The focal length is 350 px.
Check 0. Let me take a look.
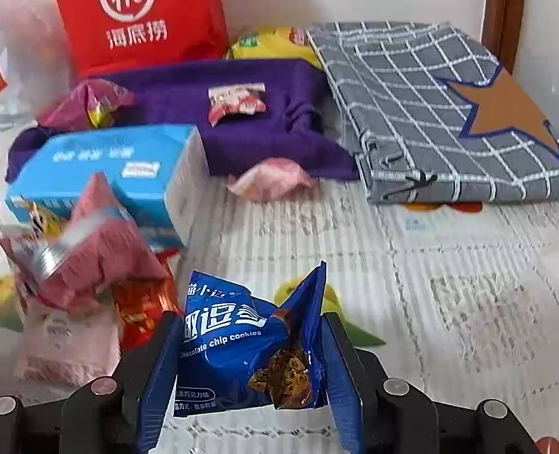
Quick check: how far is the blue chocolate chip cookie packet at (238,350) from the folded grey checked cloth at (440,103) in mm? 363 millimetres
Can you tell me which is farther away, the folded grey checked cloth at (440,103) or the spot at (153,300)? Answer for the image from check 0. the folded grey checked cloth at (440,103)
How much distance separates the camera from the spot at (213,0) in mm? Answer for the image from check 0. 391 millimetres
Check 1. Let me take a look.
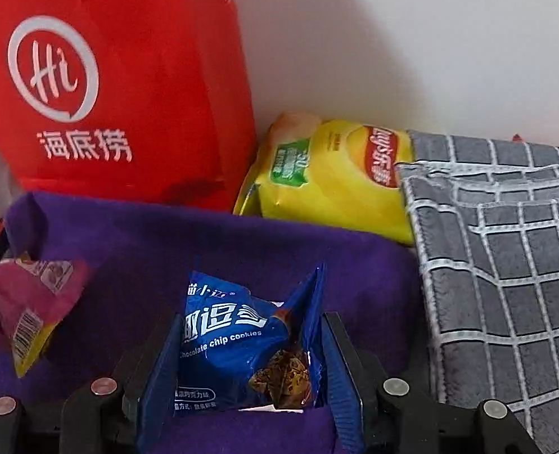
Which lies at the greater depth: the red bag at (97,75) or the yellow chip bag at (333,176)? the yellow chip bag
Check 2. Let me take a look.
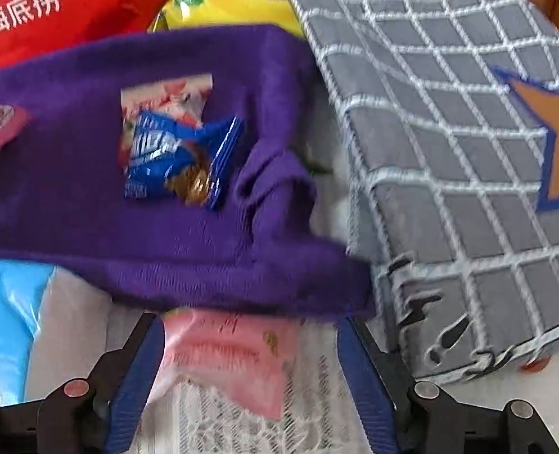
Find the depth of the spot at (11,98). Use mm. 253 millimetres
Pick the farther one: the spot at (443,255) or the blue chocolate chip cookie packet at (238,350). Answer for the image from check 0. the spot at (443,255)
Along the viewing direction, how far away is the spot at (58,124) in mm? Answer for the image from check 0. 323 millimetres
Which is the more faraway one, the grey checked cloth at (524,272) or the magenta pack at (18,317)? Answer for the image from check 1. the grey checked cloth
